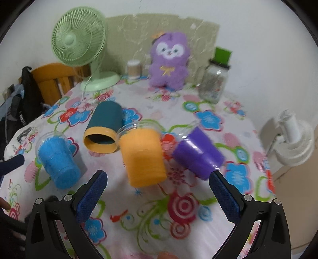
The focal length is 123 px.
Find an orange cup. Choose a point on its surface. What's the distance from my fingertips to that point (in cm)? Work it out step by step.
Where the fingertips would meet: at (158, 170), depth ≈ 12.9 cm
Orange cup: at (142, 155), depth ≈ 15.9 cm
Ahead = object depth - fingertip depth = 15.9 - 12.9 = 3.0 cm
Right of the fingertips ≈ -2.2 cm
Down from the fingertips ≈ -1.1 cm
Distance = √(ahead² + right² + down²) = √(3.0² + (-2.2)² + (-1.1)²) = 3.9 cm
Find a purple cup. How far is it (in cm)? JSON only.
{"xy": [199, 153], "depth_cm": 17.1}
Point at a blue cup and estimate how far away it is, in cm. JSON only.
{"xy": [58, 161], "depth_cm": 13.8}
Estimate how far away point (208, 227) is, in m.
0.138
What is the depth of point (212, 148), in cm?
17.5
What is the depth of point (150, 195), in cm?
17.5
